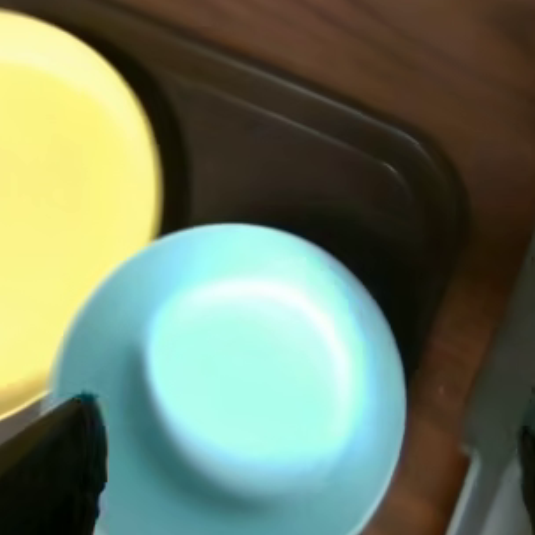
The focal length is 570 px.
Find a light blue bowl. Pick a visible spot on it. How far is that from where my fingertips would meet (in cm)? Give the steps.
Where the fingertips would meet: pixel (299, 443), depth ≈ 9.5 cm
Light blue bowl: pixel (245, 366), depth ≈ 22.4 cm
Forward = object depth − fingertip depth = 22.4 − 9.5 = 12.9 cm
Right of the fingertips ≈ -2.2 cm
Down from the fingertips ≈ 1.8 cm
Straight-line distance = √(forward² + right² + down²) = √(12.9² + (-2.2)² + 1.8²) = 13.2 cm
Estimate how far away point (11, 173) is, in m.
0.250
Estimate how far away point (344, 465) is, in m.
0.205
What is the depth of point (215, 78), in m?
0.263
